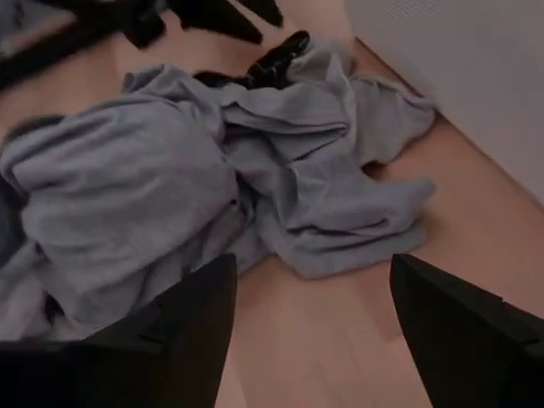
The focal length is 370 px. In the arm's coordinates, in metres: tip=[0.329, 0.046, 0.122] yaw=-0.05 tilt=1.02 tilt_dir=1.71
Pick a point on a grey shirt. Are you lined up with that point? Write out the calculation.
Grey shirt: pixel (173, 180)
Spot straight below the gripper: (362, 364)
Offset right in the image ≈ -0.082 m
Offset up in the image ≈ 0.082 m
Image right, in the arm's axes = (cos(yaw), sin(yaw)) = (cos(-0.05), sin(-0.05)) = (0.999, -0.050)
Image up, in the arm's axes = (-sin(yaw), cos(yaw)) = (0.050, 0.999)
Move = offset right × image right + offset up × image up = -0.082 × (0.999, -0.050) + 0.082 × (0.050, 0.999) = (-0.078, 0.086) m
New position = tip + move = (0.329, 0.046) + (-0.078, 0.086) = (0.251, 0.132) m
Length of the move = √((-0.078)² + 0.086²) = 0.116 m
Lined up (within 0.02 m)? 0.116 ≥ 0.02, so no
